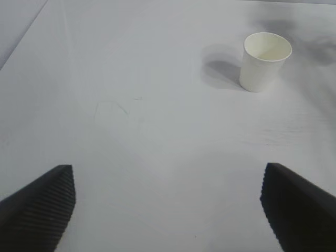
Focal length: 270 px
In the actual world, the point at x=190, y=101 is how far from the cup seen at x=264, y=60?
I get 13.8 centimeters.
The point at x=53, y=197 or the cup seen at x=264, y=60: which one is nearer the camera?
the point at x=53, y=197
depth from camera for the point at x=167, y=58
The depth is 54.6 centimeters.
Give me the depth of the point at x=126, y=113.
It's 46.0 centimeters away.
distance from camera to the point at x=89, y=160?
Around 40.6 centimeters.
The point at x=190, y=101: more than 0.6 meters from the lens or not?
Nope.
